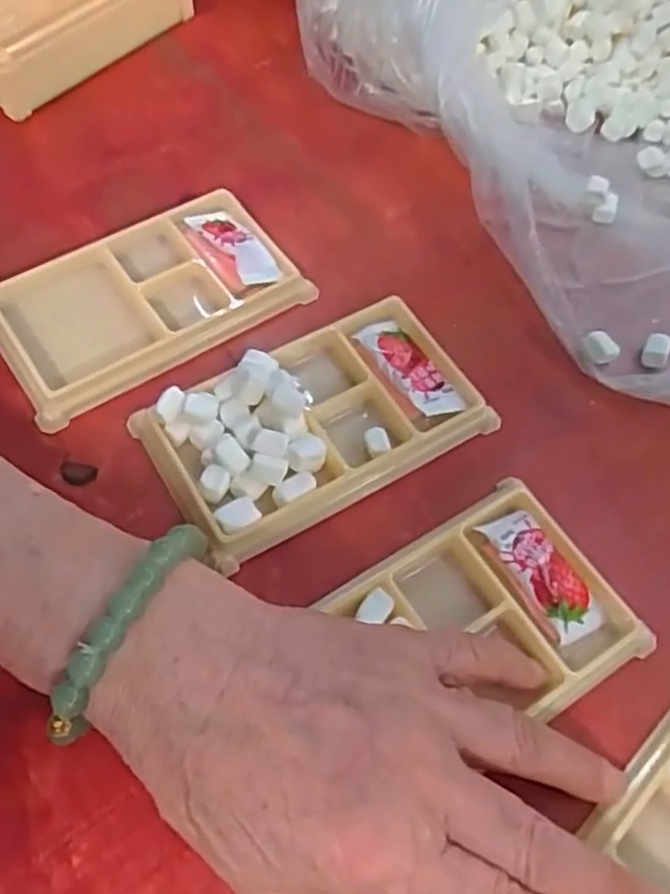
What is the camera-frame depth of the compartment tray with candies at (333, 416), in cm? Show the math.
Opposite edges: (172, 501), (447, 352)
True size across the line of sight: about 12.8 cm
Apparent size = sqrt((447 - 172)^2 + (501 - 352)^2) = 313 px
Focal length: about 730 px
Distance = focal length * true size / apparent size = 730 * 12.8 / 313 = 29.9 cm
